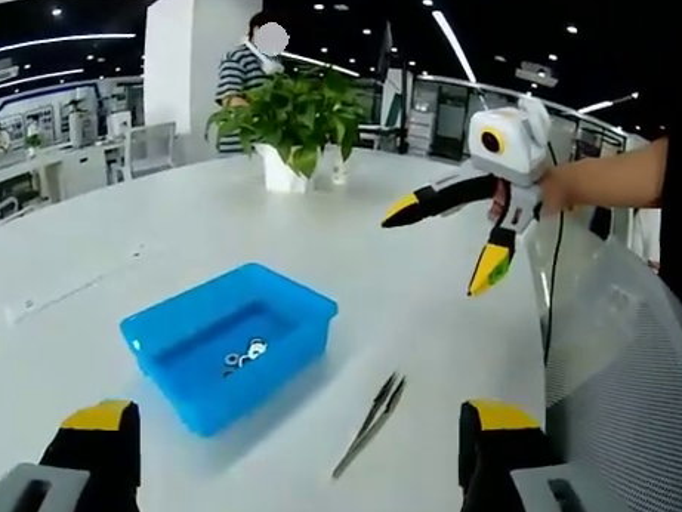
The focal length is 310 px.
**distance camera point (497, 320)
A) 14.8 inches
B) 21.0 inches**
A)

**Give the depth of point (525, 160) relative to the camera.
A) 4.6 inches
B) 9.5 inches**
B)

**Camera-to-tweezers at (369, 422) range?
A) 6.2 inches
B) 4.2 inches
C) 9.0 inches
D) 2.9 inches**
C)

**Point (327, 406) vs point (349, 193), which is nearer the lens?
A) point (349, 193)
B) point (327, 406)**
B)

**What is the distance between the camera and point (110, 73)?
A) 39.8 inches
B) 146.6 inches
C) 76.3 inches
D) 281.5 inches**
B)

